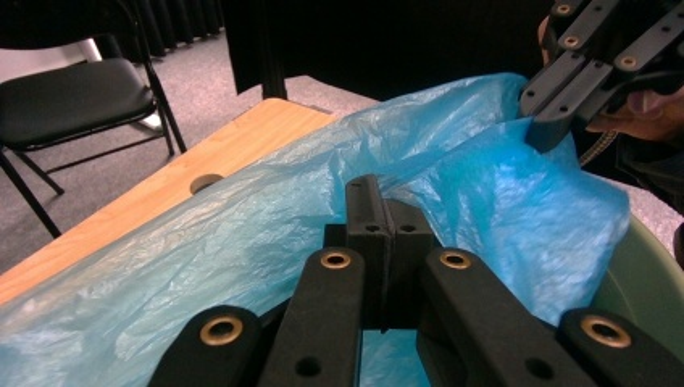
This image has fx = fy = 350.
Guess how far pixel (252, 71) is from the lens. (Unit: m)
Roughly 1.507 metres from the viewpoint.
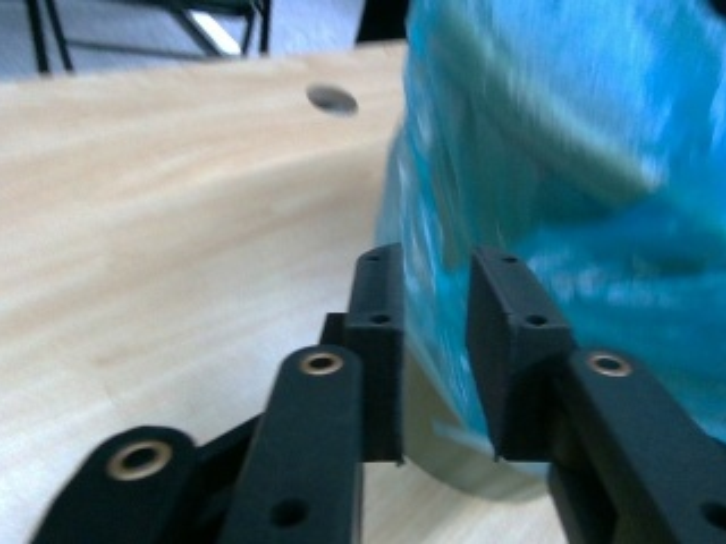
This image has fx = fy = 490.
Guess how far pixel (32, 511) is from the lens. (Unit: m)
Roughly 0.203 metres from the viewpoint.
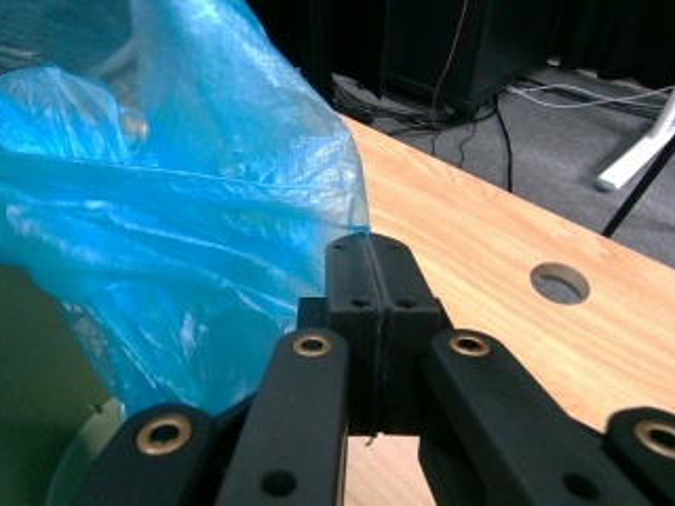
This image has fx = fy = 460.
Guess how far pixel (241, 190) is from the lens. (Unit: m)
Roughly 0.137 metres from the viewpoint.
